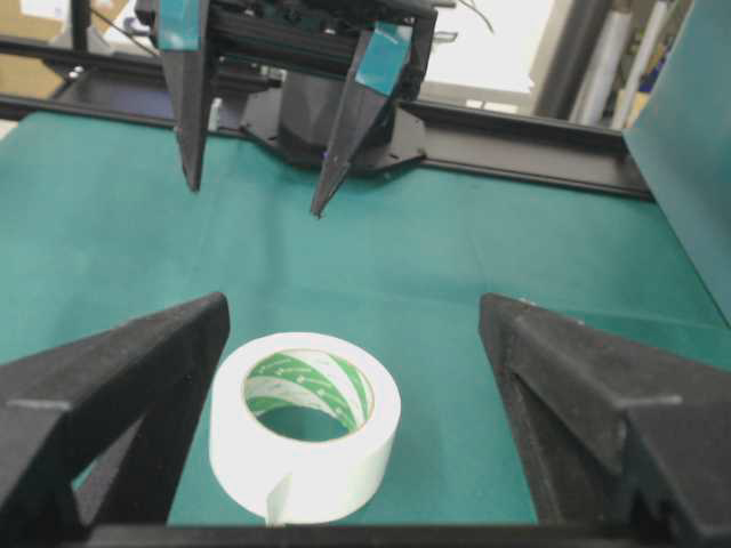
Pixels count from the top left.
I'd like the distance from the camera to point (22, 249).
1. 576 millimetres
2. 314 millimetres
1
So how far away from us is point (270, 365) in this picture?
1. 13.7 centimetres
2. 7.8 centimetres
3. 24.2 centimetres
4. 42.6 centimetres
4
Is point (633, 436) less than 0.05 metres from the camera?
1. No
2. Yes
1
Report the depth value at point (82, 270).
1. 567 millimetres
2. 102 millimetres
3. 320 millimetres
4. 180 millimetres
1
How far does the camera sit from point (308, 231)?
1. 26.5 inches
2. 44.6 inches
1
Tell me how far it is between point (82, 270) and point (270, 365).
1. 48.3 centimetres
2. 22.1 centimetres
2
